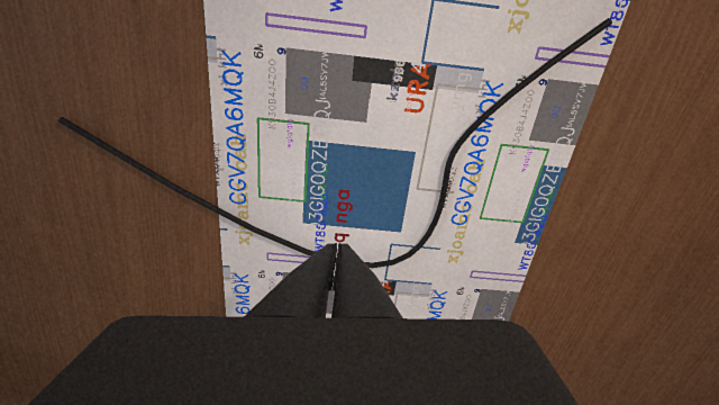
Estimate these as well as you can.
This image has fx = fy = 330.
measured depth of the spot at pixel 160,287: 26 centimeters
d(the spot at pixel 162,233, the spot at pixel 379,161): 17 centimeters
range to the spot at pixel 379,161: 22 centimeters
measured depth of the spot at pixel 518,132: 21 centimeters
the spot at pixel 546,136 or the spot at pixel 90,280 in front: The spot at pixel 546,136
depth offset the spot at pixel 162,233 relative to the spot at pixel 419,60: 5 centimeters
distance between the spot at pixel 90,280 and the spot at pixel 160,287: 5 centimeters
